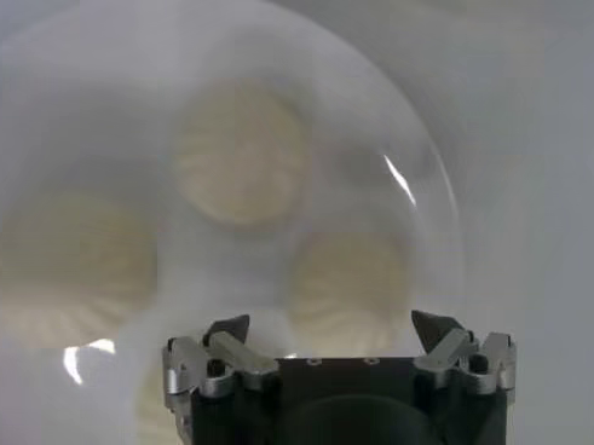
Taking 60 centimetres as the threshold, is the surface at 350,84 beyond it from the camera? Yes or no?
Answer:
no
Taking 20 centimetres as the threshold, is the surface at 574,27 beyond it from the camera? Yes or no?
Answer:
yes
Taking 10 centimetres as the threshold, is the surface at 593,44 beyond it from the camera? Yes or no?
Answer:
yes
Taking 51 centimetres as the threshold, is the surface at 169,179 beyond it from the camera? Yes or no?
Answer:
no
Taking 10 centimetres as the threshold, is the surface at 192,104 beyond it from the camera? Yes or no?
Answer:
yes
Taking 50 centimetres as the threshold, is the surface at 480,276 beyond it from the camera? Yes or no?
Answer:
no
